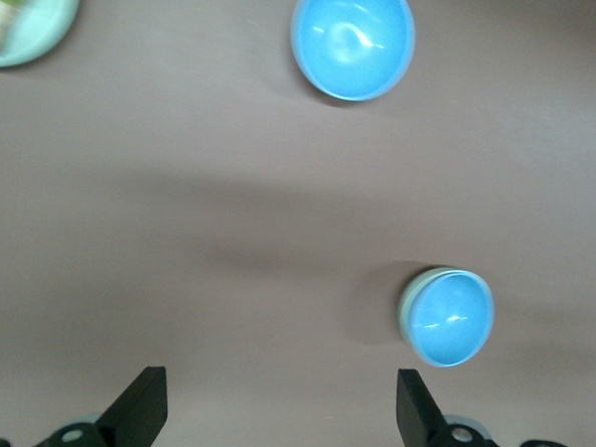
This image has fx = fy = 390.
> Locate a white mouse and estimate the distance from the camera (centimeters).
White mouse not visible
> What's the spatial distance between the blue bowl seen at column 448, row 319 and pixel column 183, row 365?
Roughly 40.0 centimetres
